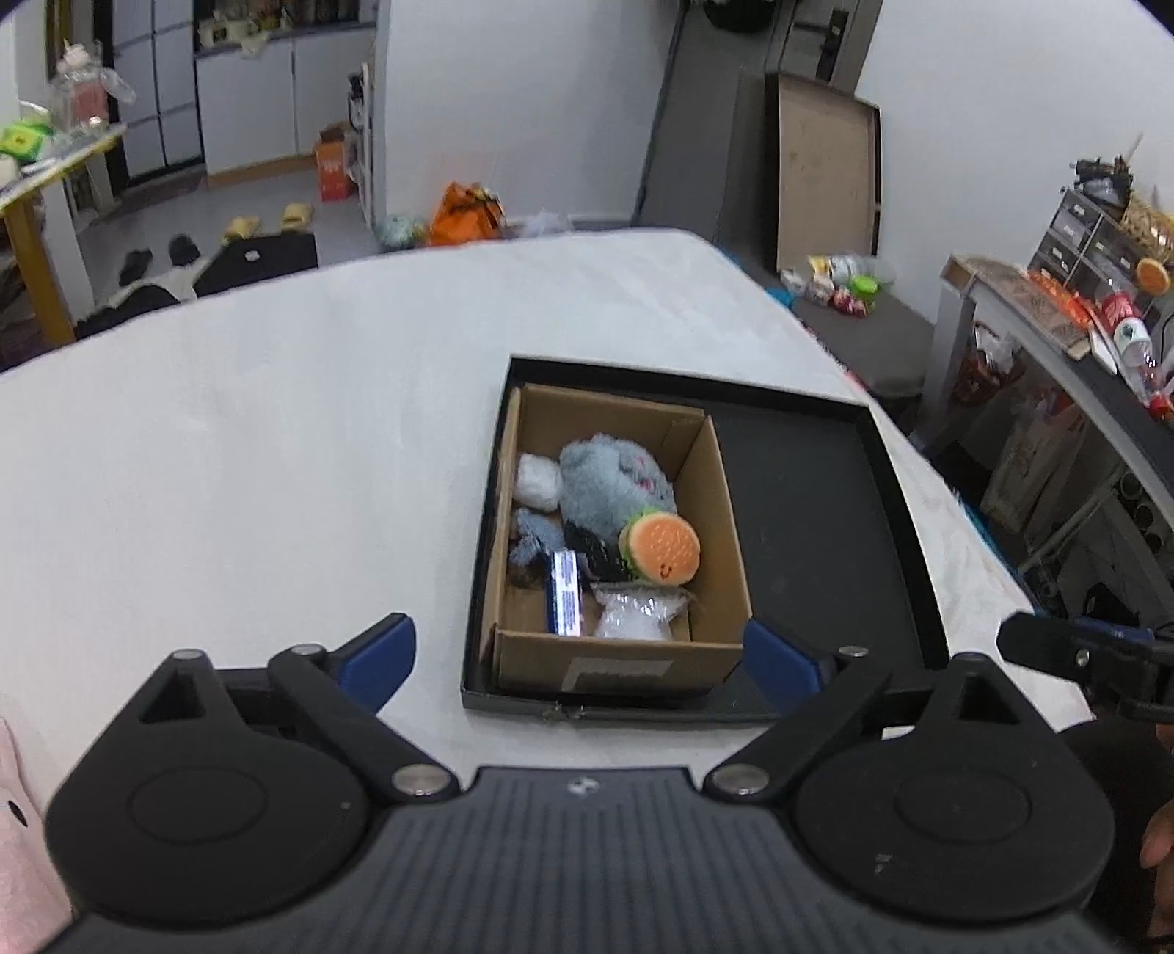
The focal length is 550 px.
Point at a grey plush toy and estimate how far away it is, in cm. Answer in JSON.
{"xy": [613, 485], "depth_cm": 37.6}
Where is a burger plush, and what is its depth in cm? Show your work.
Location: (661, 547)
Edges: (656, 585), (661, 511)
Apparent span = √((661 − 656)² + (585 − 511)²) = 74 px
Physical span ≈ 4.9 cm
Depth = focal length × physical span / apparent span = 550 × 4.9 / 74 = 36.4 cm
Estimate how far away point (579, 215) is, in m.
1.700
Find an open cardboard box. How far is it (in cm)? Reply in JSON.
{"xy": [723, 514], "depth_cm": 35.5}
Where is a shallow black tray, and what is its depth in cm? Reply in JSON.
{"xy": [815, 529], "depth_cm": 47.8}
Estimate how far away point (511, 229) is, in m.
1.526
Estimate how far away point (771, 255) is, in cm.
89.7
